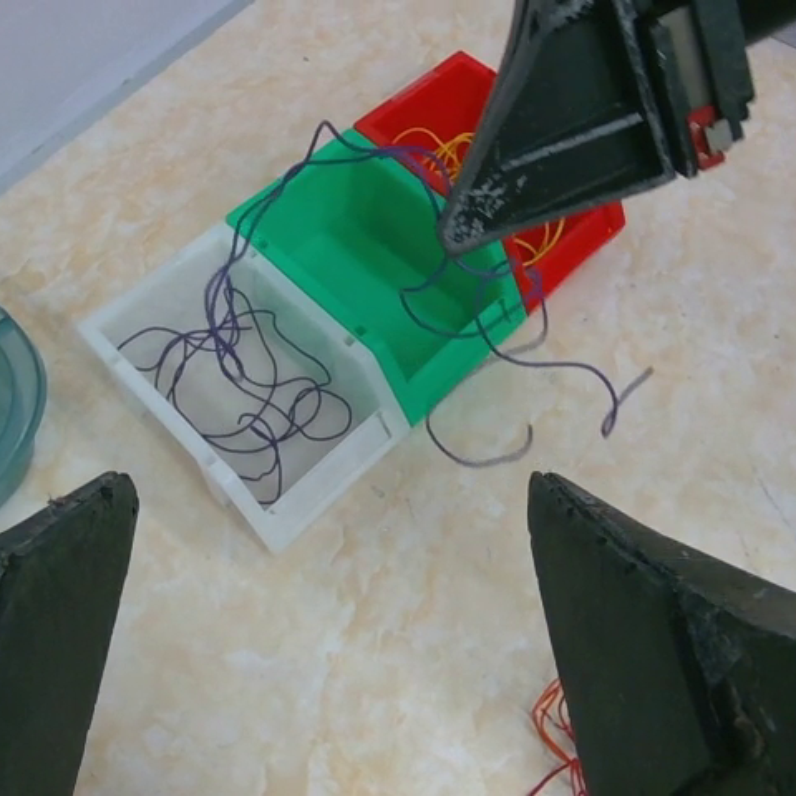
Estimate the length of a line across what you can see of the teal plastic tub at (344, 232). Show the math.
Actual span ~ 18.1 cm
Opposite edges: (308, 168), (479, 362)
Apparent span = sqrt((479 - 308)**2 + (362 - 168)**2) = 259 px
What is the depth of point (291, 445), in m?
0.489
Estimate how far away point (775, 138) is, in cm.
62.1
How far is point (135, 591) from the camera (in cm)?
44.9
